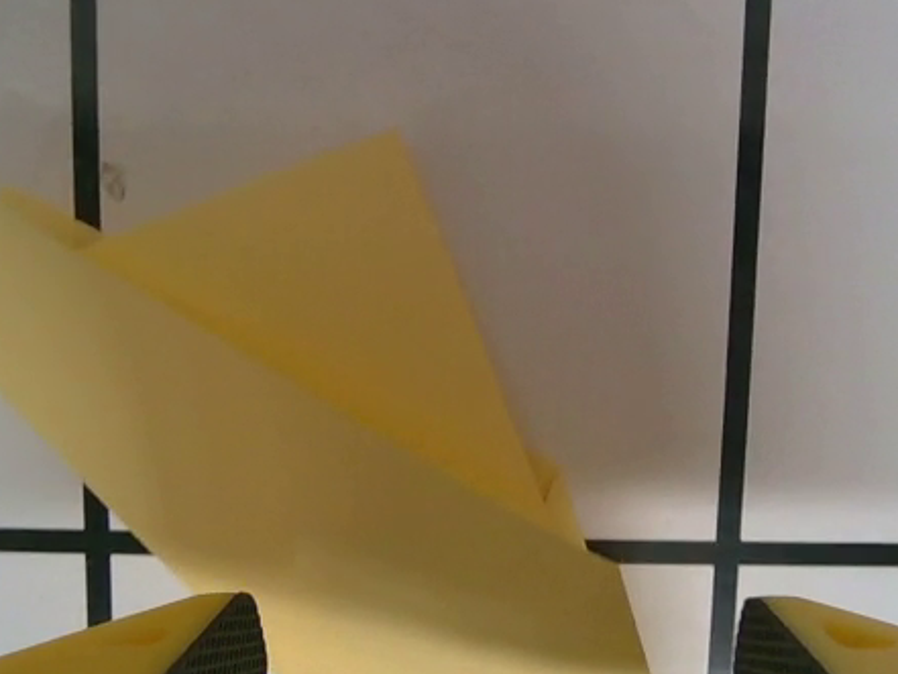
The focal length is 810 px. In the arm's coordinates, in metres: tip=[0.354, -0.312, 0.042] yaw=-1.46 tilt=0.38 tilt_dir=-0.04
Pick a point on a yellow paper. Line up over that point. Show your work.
Yellow paper: pixel (457, 640)
Spot straight below the gripper: (485, 543)
Gap right in the picture ≈ -0.004 m
Gap up in the picture ≈ -0.016 m
Picture right, in the arm's axes = (cos(yaw), sin(yaw)) = (cos(-1.46), sin(-1.46)) = (0.111, -0.994)
Picture up, in the arm's axes = (-sin(yaw), cos(yaw)) = (0.994, 0.111)
Move = gap right × picture right + gap up × picture up = -0.004 × (0.111, -0.994) + (-0.016) × (0.994, 0.111) = (-0.016, 0.002) m
Goal = tip + move = (0.354, -0.312) + (-0.016, 0.002) = (0.338, -0.310) m
Length of the move = √((-0.016)² + 0.002²) = 0.016 m
Lined up before the move (within 0.02 m)? 0.016 < 0.02, so yes
